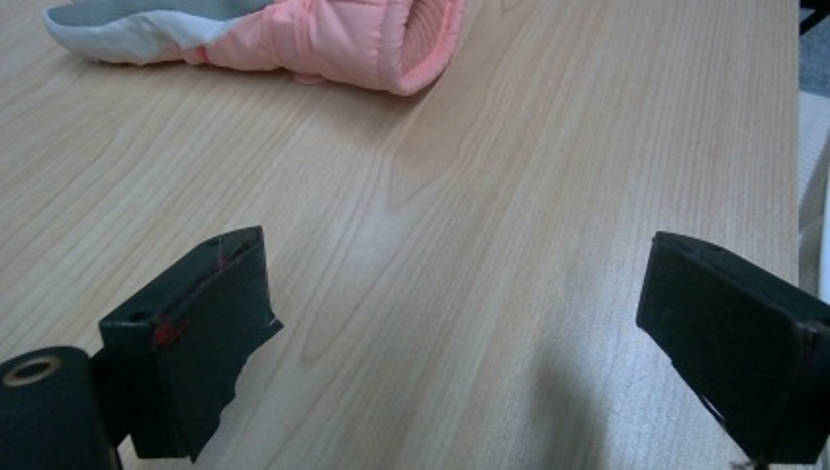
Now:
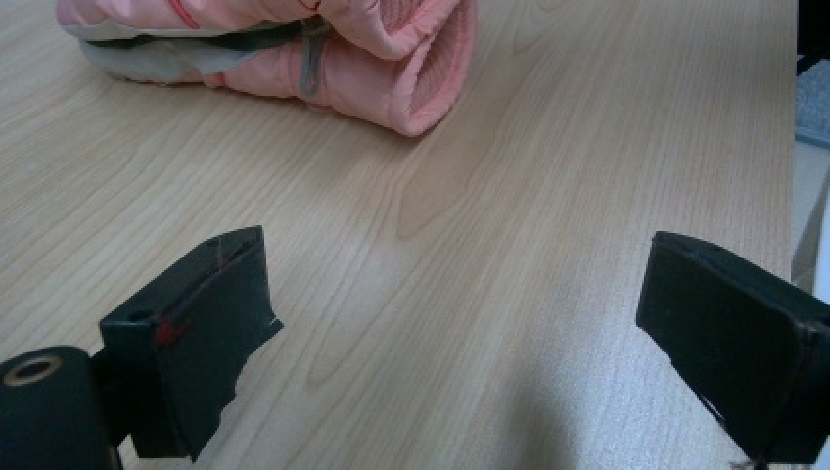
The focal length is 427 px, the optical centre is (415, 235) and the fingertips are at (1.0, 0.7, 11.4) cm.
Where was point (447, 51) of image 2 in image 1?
[435, 7]
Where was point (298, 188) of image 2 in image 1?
[284, 163]
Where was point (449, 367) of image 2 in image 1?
[446, 335]
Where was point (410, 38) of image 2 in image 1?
out of view
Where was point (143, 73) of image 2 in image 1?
[119, 53]
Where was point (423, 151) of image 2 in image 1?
[412, 118]
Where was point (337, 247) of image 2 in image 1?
[327, 220]
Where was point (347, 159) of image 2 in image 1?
[333, 130]
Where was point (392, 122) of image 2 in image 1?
[383, 80]
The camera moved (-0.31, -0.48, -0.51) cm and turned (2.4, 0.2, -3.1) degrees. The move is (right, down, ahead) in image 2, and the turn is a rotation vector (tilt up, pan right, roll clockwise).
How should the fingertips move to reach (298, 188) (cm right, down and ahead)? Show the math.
In image 1: (284, 163)
Lens distortion: small
Corrected for the turn = (284, 163) rotated by (-2.4, -0.2, 3.1) degrees = (287, 174)
Disparity in y = 174 - 188 = -14 px
Pixels from centre = 174 - 235 = -61 px
Depth = (focal length * move down - pixels from centre * move ahead) / disparity = (427 * (-0.48) - (-61) * (-0.51)) / (-14) = (-204.96 - 31.11) / (-14) = -236.07 / (-14) = 16.9 cm
Right of the camera = (x - centre x) * depth / focal length = (298 - 415) * 16.9 / 427 = -4.6 cm
Down from the camera = (y - centre y) * depth / focal length = (188 - 235) * 16.9 / 427 = -1.9 cm
From the fingertips = (right, down, depth) - fingertips = (-4.6, -1.9, 16.9) - (1.0, 0.7, 11.4) = (-5.6, -2.6, 5.5) cm
Between the fingers? no
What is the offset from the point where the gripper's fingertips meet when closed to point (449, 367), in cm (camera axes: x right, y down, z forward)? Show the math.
In image 1: (446, 335)
Lens distortion: small
Corrected for the turn = (446, 335) rotated by (-2.4, -0.2, 3.1) degrees = (439, 356)
Disparity in y = 356 - 367 = -11 px
Pixels from centre = 356 - 235 = 121 px
Depth = (focal length * move down - pixels from centre * move ahead) / disparity = (427 * (-0.48) - 121 * (-0.51)) / (-11) = (-204.96 - (-61.71)) / (-11) = -143.25 / (-11) = 13.0 cm
Right of the camera = (x - centre x) * depth / focal length = (449 - 415) * 13.0 / 427 = 1.0 cm
Down from the camera = (y - centre y) * depth / focal length = (367 - 235) * 13.0 / 427 = 4.0 cm
From the fingertips = (right, down, depth) - fingertips = (1.0, 4.0, 13.0) - (1.0, 0.7, 11.4) = (0.0, 3.3, 1.6) cm
Between the fingers? no
